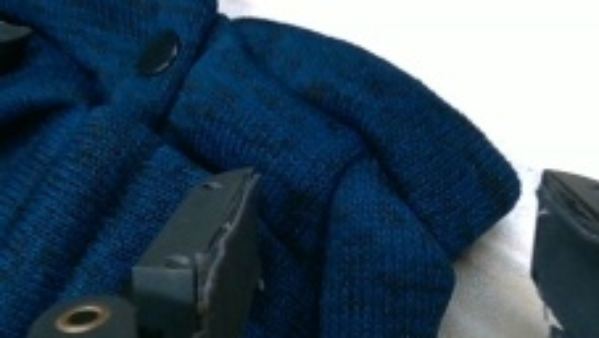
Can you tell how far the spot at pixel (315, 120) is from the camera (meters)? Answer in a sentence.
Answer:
Looking through the camera, the spot at pixel (315, 120) is about 0.12 metres away.
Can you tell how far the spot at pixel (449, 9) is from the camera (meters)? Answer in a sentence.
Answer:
Looking through the camera, the spot at pixel (449, 9) is about 0.15 metres away.
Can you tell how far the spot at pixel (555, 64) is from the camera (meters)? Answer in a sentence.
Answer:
Looking through the camera, the spot at pixel (555, 64) is about 0.14 metres away.
